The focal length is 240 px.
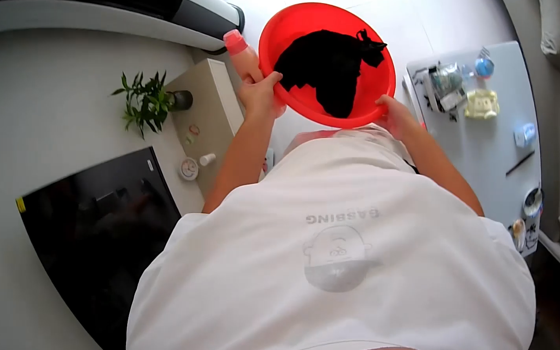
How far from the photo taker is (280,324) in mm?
163

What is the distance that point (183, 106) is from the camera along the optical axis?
1.193 meters

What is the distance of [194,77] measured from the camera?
1249mm

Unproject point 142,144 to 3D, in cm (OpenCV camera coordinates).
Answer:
(-64.4, -14.5, 99.0)

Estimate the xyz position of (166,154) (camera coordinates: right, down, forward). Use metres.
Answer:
(-0.585, -0.107, 1.142)

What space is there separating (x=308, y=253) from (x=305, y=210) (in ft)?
0.174

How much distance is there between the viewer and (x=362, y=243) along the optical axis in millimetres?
215

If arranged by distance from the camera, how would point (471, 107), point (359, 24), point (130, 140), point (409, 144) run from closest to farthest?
point (409, 144)
point (359, 24)
point (471, 107)
point (130, 140)

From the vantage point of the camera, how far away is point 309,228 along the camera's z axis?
0.238 metres

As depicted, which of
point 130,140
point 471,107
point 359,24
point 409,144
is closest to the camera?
point 409,144

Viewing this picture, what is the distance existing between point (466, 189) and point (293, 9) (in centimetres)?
58.0

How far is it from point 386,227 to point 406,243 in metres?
0.028

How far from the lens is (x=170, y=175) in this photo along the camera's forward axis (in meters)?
1.126

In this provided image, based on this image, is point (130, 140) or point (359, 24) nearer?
point (359, 24)

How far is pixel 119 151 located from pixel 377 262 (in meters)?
1.043

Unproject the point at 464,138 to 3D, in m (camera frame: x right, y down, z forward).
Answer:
(0.837, -0.174, 0.867)

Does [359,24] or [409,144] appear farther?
[359,24]

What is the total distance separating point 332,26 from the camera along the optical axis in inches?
22.55

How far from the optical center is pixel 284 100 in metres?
0.494

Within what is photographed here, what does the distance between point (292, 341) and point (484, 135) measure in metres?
1.192

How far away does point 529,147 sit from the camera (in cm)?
68.2

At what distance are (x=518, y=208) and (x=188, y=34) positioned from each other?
202.3cm
